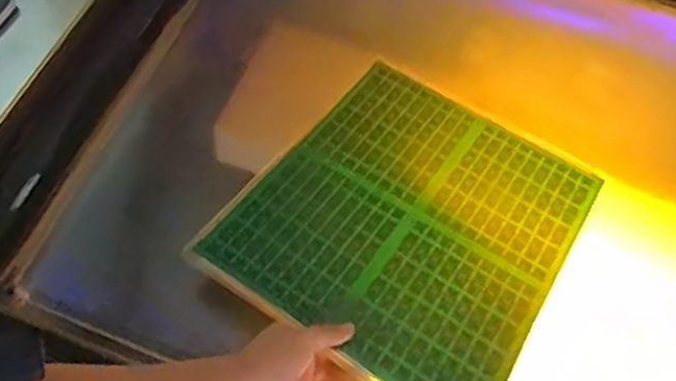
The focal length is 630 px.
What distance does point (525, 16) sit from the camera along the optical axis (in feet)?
3.56

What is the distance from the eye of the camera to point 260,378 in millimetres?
521

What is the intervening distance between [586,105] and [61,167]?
2.778 feet

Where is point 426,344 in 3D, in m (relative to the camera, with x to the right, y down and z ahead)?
(0.081, 0.144, 0.597)

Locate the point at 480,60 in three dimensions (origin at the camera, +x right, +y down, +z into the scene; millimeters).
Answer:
(236, -219, 1110)

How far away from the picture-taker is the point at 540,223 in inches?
28.29

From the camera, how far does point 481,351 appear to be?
604mm

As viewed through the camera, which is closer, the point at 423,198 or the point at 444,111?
the point at 423,198

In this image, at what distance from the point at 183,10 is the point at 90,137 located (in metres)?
0.22

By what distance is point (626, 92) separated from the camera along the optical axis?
109.6cm

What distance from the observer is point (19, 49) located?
2.427 ft

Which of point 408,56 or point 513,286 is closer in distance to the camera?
point 513,286

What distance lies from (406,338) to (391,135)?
10.40 inches

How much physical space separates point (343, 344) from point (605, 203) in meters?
0.73

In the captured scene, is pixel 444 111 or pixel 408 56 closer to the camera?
pixel 444 111

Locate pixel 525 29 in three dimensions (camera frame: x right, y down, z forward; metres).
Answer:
(0.303, -0.263, 1.093)

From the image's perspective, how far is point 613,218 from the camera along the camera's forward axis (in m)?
1.15

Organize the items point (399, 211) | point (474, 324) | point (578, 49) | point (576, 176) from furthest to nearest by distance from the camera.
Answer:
1. point (578, 49)
2. point (576, 176)
3. point (399, 211)
4. point (474, 324)

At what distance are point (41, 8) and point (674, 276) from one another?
1.04 metres

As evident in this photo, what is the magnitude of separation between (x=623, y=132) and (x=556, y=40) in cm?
18.9

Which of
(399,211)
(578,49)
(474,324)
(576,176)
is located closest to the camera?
(474,324)

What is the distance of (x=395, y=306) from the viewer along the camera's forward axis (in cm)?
61.9

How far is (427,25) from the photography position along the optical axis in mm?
1089
